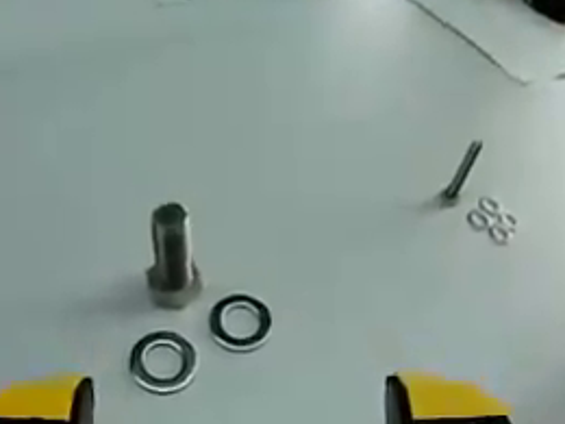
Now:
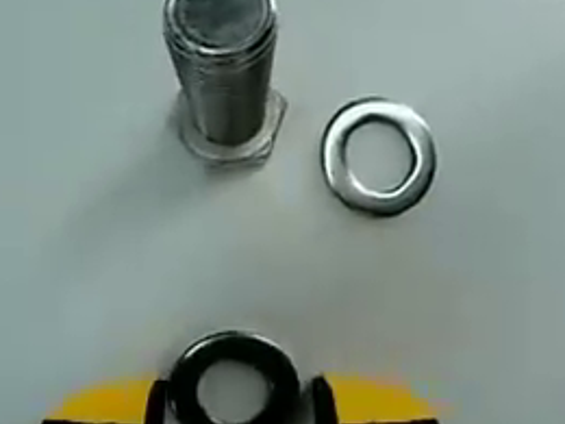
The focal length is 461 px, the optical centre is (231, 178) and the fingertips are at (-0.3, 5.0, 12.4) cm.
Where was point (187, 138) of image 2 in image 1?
[153, 284]
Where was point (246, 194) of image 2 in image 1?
[168, 318]
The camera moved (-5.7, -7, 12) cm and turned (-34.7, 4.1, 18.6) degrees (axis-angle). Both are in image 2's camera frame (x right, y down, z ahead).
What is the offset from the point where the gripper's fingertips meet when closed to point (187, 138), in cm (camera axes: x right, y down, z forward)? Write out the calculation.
Same point in image 1: (153, 284)
Lens distortion: too large to triangulate
Depth ~ 13.2 cm
Right of the camera = (x - centre x) * depth / focal length = (187 - 231) * 13.2 / 461 = -1.3 cm
Down from the camera = (y - centre y) * depth / focal length = (138 - 178) * 13.2 / 461 = -1.1 cm
From the fingertips = (right, down, depth) - fingertips = (-1.3, -1.1, 13.2) - (-0.3, 5.0, 12.4) = (-1.0, -6.1, 0.8) cm
Between the fingers? no
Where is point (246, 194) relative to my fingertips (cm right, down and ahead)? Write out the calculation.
Same point in image 1: (168, 318)
Lens distortion: too large to triangulate
Depth ~ 13.2 cm
Right of the camera = (x - centre x) * depth / focal length = (246 - 231) * 13.2 / 461 = 0.4 cm
Down from the camera = (y - centre y) * depth / focal length = (194 - 178) * 13.2 / 461 = 0.5 cm
From the fingertips = (right, down, depth) - fingertips = (0.4, 0.5, 13.2) - (-0.3, 5.0, 12.4) = (0.7, -4.5, 0.8) cm
Between the fingers? no
